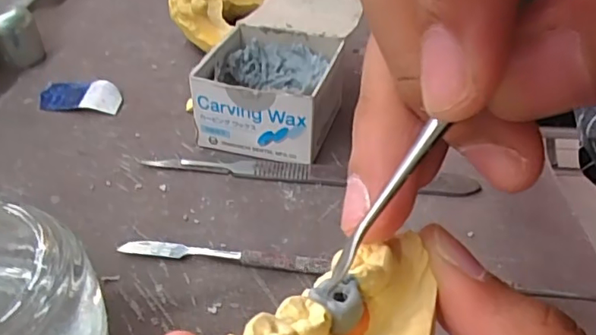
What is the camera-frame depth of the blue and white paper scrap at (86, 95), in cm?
27.4
